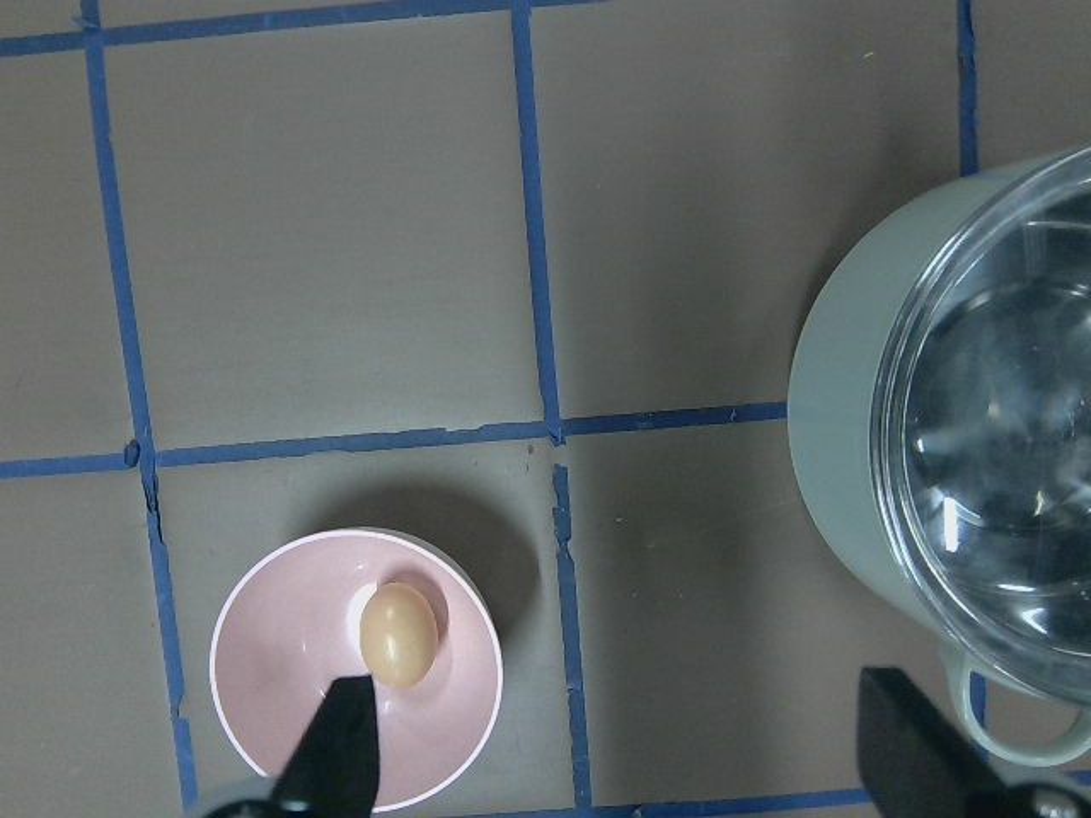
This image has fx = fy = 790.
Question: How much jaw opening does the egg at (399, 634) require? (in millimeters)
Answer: About 42 millimeters.

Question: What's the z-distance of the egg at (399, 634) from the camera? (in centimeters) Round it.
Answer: About 43 centimeters.

